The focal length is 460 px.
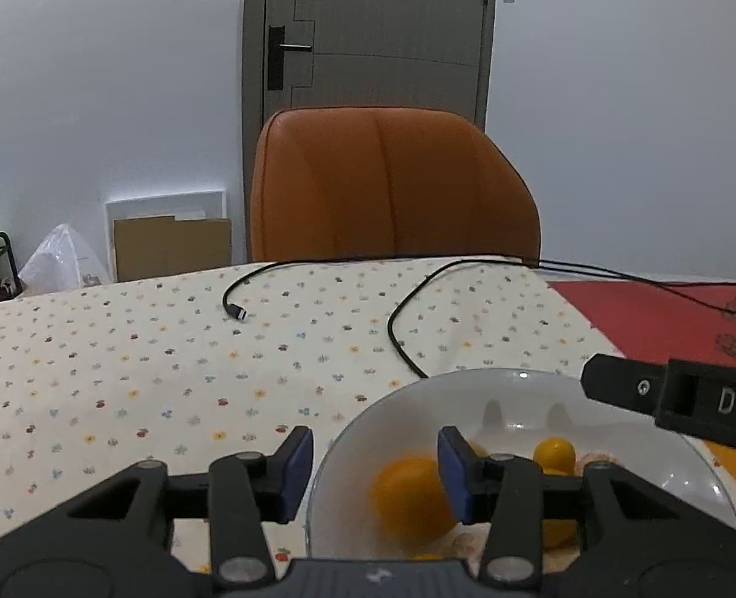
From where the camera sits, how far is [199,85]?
1.375m

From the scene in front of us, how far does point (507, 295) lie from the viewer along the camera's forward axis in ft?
1.440

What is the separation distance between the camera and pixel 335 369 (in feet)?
1.037

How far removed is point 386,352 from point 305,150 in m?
0.324

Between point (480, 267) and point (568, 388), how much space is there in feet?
0.823

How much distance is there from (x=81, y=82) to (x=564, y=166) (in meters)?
1.623

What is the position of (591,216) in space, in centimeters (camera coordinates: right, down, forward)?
(59.3, -22.9, 110.2)

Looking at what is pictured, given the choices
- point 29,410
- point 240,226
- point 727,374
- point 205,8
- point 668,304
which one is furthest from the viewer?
point 240,226

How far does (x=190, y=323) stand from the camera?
36.6 cm

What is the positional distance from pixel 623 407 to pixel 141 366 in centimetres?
30.8

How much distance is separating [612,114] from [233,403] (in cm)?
110.9

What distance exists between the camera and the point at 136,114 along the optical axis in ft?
4.460

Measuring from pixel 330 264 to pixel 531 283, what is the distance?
0.703ft

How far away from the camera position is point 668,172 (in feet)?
2.656

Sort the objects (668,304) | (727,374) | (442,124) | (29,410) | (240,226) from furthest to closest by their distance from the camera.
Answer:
1. (240,226)
2. (442,124)
3. (668,304)
4. (29,410)
5. (727,374)

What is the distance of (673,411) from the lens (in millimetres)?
97

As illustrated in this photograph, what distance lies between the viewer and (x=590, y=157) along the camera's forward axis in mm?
1072

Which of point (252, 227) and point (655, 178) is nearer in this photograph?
point (252, 227)

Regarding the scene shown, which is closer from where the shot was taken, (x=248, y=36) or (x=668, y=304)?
(x=668, y=304)

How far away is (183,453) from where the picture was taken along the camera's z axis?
9.31 inches

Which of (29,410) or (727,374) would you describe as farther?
(29,410)

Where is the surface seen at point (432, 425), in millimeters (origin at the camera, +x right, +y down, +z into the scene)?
(34, 66, 232)

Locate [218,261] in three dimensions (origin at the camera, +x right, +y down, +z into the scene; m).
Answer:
(-0.539, -0.141, 1.581)
